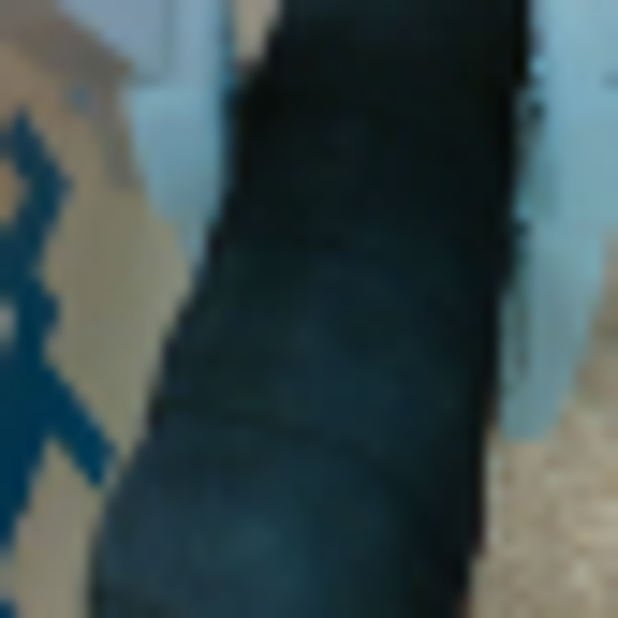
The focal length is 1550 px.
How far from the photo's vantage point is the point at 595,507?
28.8 cm

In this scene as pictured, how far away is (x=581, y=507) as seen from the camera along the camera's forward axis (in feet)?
0.95

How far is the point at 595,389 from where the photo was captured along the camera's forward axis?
0.995 feet

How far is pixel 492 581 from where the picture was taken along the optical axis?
283 mm
